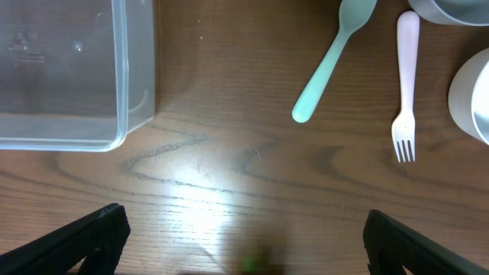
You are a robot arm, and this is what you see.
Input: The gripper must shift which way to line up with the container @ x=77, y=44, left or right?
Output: Left.
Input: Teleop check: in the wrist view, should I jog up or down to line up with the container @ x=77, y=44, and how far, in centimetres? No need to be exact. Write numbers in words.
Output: Up: five centimetres.
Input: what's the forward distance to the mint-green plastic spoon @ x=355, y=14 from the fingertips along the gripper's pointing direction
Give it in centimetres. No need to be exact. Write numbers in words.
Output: Twenty-one centimetres.
